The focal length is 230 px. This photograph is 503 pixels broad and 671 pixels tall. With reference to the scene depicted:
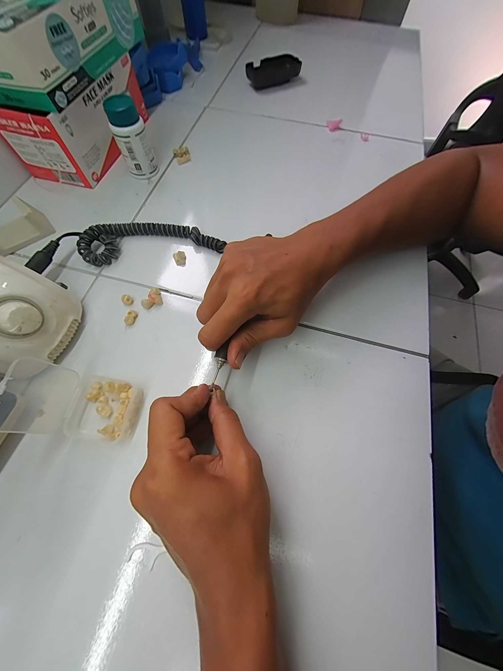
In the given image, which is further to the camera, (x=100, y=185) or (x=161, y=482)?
(x=100, y=185)

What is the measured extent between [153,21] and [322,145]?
40.7cm

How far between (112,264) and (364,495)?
0.376 metres

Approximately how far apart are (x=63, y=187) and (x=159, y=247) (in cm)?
19.2

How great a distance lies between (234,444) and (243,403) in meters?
0.059

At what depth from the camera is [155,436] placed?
153 millimetres

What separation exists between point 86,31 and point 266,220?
584mm

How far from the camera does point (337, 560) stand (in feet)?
0.634

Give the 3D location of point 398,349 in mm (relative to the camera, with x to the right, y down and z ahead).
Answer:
(163, 16, 258)

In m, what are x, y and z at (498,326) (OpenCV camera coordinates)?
(1.132, -0.040, 1.065)

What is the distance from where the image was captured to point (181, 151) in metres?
0.375

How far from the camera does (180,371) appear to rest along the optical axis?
9.67 inches

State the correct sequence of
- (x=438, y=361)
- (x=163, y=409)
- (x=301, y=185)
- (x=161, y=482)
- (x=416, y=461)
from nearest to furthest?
(x=161, y=482) → (x=163, y=409) → (x=416, y=461) → (x=438, y=361) → (x=301, y=185)

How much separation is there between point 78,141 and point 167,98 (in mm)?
257

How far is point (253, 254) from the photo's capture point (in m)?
0.209

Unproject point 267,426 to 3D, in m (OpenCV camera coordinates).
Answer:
(0.015, 0.088, 0.225)

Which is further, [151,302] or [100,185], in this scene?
[100,185]

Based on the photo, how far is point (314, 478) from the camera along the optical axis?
21.1cm

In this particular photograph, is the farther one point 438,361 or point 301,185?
point 301,185

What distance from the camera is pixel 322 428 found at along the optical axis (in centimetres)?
22.6

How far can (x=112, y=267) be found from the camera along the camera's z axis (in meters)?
0.297

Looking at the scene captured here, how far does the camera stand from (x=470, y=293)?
112.3 centimetres

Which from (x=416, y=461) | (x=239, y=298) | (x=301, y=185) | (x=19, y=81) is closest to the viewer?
(x=239, y=298)
